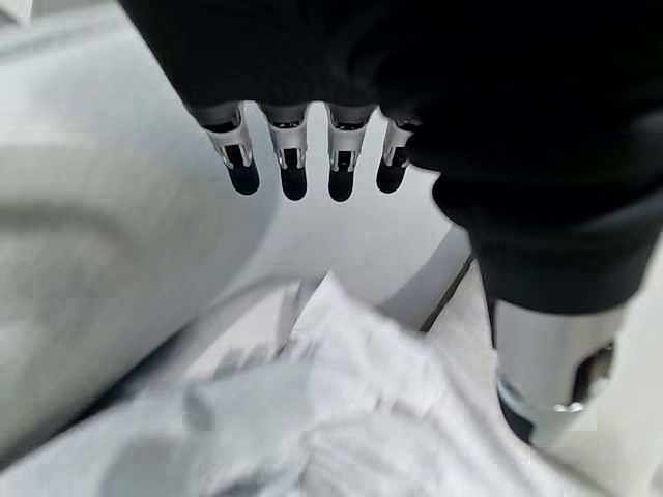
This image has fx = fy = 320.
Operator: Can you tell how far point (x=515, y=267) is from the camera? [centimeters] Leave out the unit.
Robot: 6.8
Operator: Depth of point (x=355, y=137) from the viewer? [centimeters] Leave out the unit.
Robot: 13.9
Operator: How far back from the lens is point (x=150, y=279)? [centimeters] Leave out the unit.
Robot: 21.1
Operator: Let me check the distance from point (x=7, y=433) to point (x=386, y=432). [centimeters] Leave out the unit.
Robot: 25.8
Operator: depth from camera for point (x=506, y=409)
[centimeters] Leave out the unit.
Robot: 10.1
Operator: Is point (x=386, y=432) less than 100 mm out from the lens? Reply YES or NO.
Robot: NO
